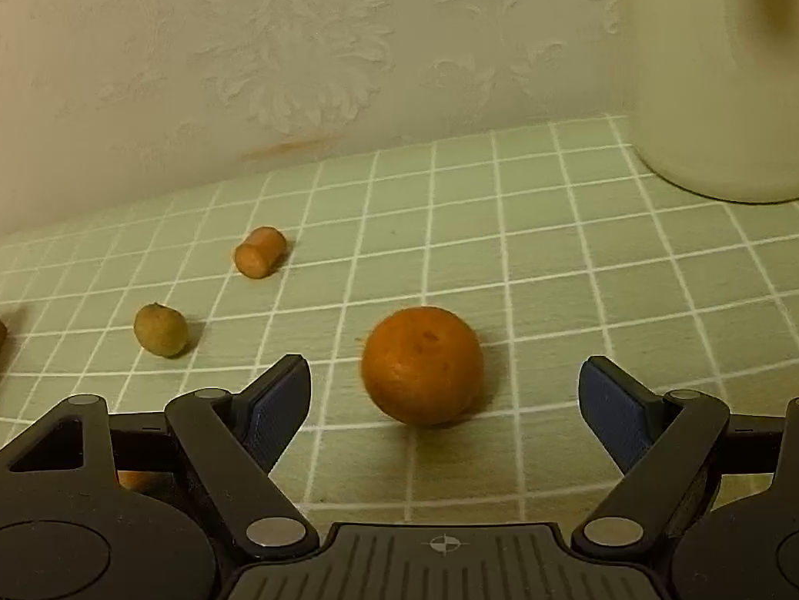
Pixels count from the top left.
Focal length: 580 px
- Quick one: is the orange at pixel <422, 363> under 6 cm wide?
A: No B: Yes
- B
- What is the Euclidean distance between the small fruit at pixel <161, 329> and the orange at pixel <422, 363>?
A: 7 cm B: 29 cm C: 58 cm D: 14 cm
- D
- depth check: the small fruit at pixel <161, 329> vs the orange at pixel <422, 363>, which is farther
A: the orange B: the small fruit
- B
